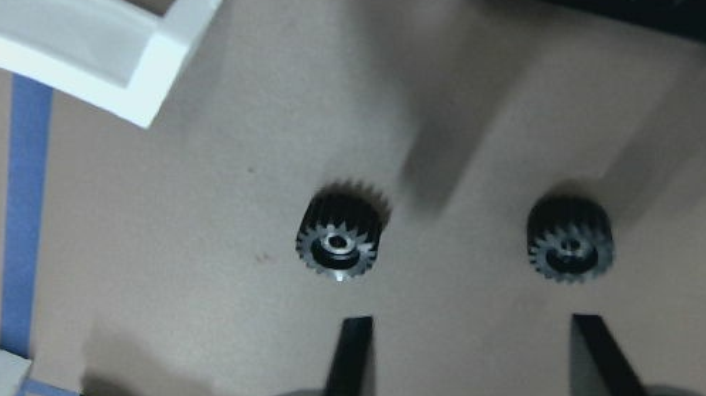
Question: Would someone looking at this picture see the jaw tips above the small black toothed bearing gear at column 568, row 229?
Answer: No.

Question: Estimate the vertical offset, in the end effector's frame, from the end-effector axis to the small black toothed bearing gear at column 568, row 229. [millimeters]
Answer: Shift 29 millimeters up.

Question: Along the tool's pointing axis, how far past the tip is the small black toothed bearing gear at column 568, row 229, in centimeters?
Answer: Close to 0.6 centimeters.

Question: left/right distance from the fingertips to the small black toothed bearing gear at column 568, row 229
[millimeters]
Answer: Approximately 25 millimeters to the right.

